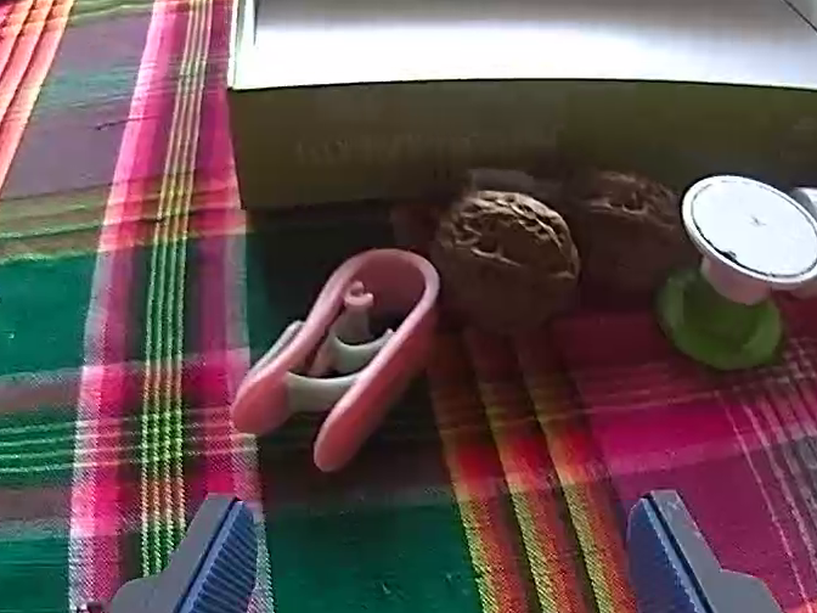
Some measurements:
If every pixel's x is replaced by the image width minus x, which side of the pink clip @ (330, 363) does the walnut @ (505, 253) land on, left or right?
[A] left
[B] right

A

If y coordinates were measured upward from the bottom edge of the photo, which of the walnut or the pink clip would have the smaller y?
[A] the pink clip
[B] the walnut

A

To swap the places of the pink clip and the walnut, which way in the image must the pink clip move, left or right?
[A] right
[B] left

A

